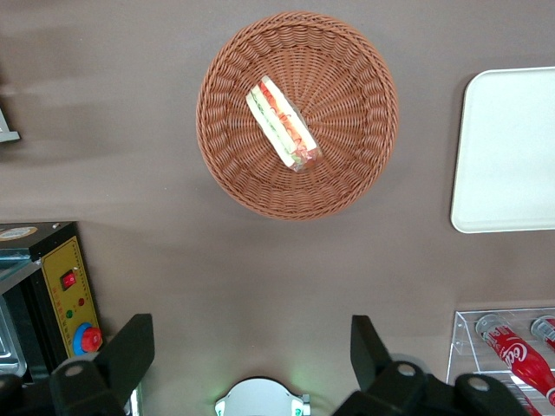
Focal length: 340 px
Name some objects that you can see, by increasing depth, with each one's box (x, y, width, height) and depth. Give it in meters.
1. brown wicker basket: [197, 12, 201, 208], 0.511 m
2. red soda bottle: [476, 314, 79, 92], 0.539 m
3. white tray: [451, 67, 104, 166], 0.564 m
4. clear plastic bin: [447, 308, 108, 108], 0.677 m

